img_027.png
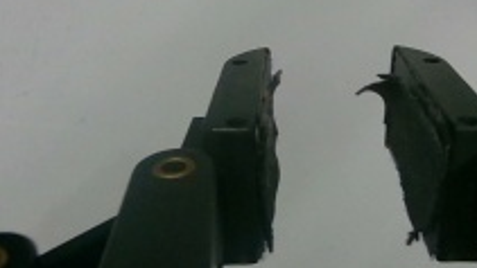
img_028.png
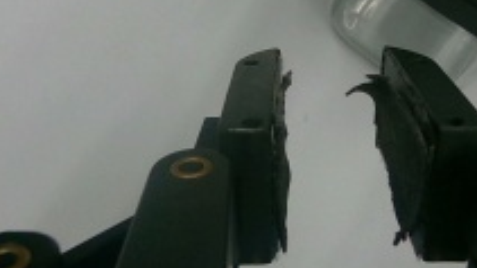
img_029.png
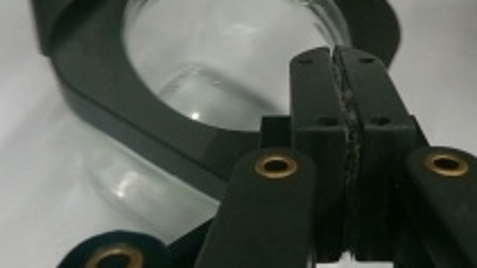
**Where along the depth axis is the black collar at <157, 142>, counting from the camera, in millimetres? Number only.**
107

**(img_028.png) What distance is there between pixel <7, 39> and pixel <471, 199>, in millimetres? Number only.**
206

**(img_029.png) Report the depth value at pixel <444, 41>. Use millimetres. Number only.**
243

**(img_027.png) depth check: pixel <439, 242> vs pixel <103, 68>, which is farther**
pixel <103, 68>

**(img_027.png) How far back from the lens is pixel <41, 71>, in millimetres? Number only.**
256

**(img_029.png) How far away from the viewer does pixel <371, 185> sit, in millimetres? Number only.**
82

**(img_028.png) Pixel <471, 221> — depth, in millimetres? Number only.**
80

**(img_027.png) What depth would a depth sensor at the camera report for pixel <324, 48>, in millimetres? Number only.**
235

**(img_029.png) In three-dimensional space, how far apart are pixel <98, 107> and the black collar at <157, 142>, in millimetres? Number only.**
15

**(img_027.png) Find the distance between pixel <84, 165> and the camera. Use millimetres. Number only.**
241

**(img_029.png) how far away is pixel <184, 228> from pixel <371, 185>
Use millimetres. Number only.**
111

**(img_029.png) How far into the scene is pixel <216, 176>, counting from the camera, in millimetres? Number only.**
103

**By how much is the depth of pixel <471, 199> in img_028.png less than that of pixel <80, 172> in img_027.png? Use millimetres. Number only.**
162

